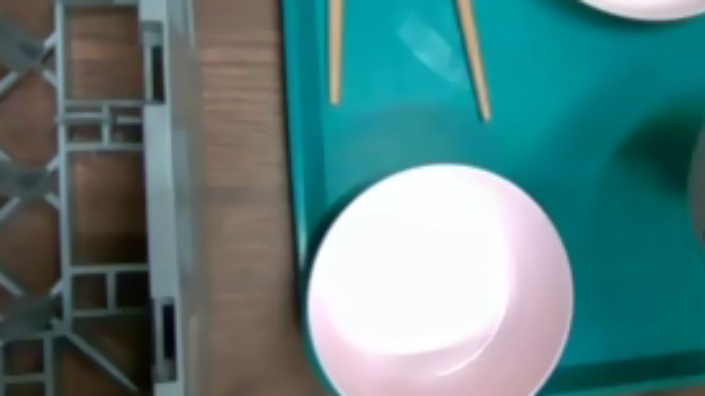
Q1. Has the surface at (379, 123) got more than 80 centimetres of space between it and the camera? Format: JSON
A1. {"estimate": false}

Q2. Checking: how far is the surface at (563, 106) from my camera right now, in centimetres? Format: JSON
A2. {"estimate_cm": 42.5}

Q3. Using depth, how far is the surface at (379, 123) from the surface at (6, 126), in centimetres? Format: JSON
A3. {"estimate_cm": 16.3}

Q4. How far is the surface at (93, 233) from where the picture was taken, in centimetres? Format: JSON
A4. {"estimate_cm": 38.8}

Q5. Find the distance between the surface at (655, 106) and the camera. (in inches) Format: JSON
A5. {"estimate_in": 17.0}

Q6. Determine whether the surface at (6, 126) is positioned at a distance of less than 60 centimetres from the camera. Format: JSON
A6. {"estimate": true}

